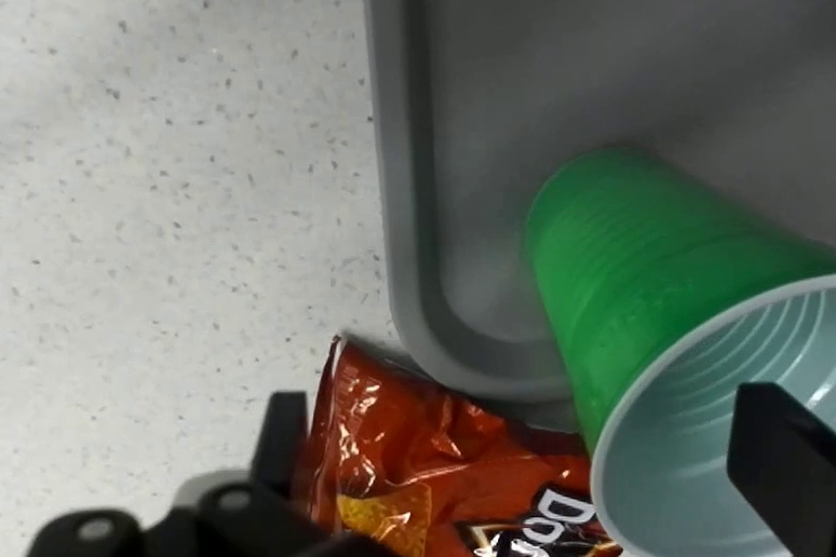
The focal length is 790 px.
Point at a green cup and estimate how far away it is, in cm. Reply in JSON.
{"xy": [698, 302], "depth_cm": 17.1}
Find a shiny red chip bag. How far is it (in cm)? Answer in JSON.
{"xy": [430, 475], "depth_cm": 28.8}
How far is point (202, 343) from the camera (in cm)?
29.4
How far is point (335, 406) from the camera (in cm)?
29.6
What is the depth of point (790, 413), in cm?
14.0
